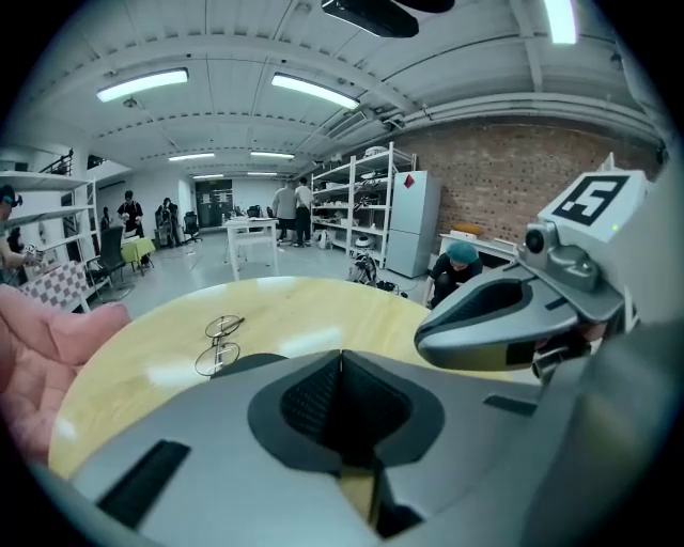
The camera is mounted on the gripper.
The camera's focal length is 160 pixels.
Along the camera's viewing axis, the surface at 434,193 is 2010 mm out.
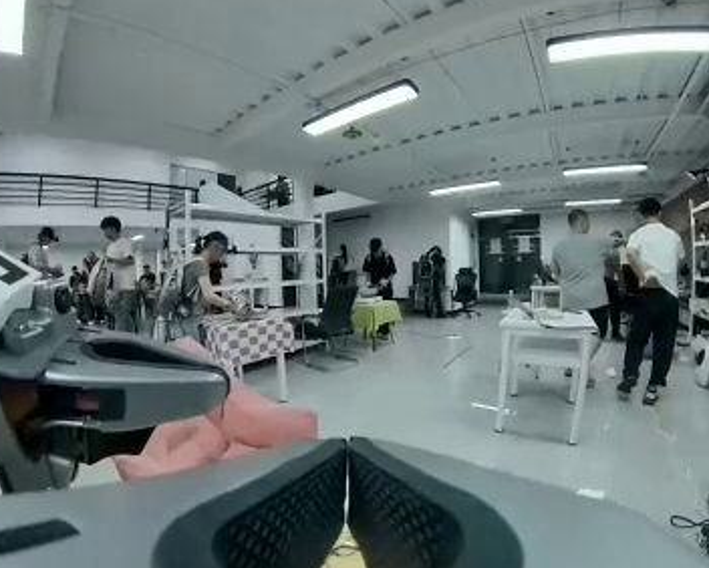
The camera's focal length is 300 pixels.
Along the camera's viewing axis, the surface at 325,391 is 2831 mm out.
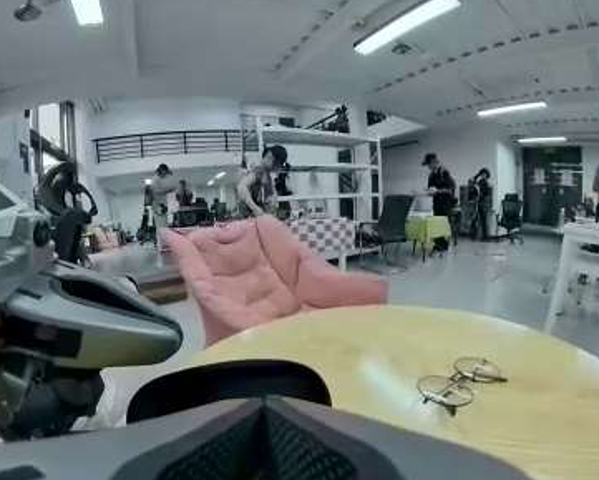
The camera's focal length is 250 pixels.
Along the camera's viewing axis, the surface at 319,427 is 70 mm out.
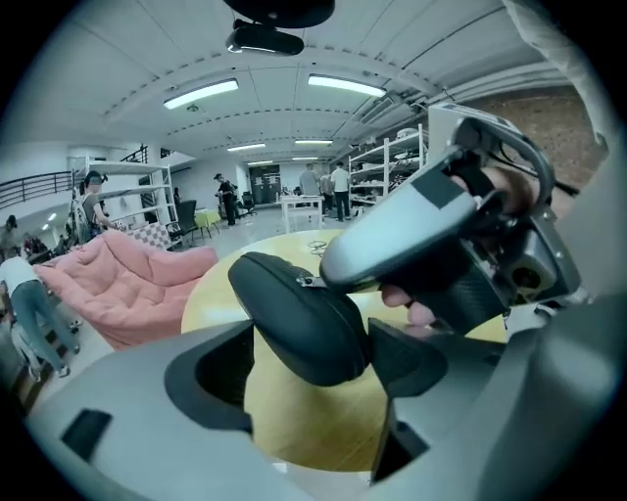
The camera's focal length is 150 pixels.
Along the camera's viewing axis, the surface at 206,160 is 4340 mm out.
